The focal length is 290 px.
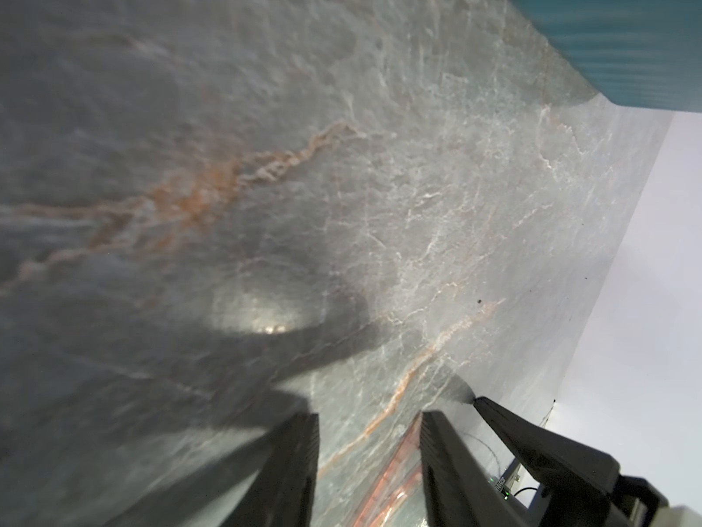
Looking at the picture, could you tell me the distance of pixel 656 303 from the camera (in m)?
0.49

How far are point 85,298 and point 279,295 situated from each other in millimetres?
36

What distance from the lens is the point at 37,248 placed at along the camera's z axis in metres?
0.05

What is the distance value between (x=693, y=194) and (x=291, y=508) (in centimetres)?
70.7

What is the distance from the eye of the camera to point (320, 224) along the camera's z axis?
3.03 inches

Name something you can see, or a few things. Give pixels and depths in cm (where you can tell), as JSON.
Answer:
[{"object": "pinkish strip", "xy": [395, 475], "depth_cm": 16.0}, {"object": "box", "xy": [645, 46]}]

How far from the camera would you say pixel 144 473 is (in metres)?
0.07

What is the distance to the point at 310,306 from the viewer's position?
0.08 meters

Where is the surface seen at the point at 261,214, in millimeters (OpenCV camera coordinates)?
(-20, -10, 66)

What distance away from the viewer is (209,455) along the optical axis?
0.257 feet

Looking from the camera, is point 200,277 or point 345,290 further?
point 345,290

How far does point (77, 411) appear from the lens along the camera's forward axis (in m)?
0.06

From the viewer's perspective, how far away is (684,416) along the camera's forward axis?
47.8cm

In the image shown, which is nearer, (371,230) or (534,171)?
(371,230)

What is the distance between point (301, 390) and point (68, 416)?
0.172 feet

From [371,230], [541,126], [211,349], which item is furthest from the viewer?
[541,126]

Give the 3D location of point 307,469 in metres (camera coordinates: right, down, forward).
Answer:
(-0.012, 0.053, 0.083)

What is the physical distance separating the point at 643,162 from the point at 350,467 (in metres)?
0.53
